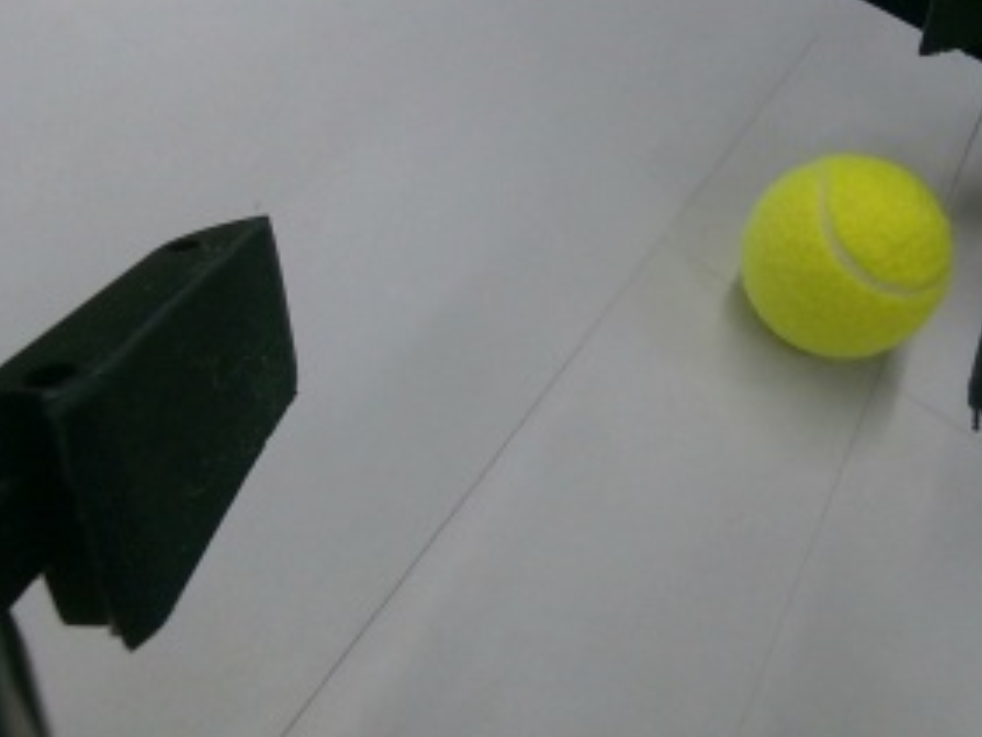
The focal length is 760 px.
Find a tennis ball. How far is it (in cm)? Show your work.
Position in the image: (847, 239)
Edges: (742, 256), (948, 256)
Size in pixels = 948 - 742 = 206 px
Real size: about 6.1 cm
Distance = focal length * real size / size in pixels = 760 * 6.1 / 206 = 22.5 cm
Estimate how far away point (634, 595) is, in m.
0.206
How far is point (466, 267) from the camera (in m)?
0.255
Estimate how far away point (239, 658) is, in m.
0.174
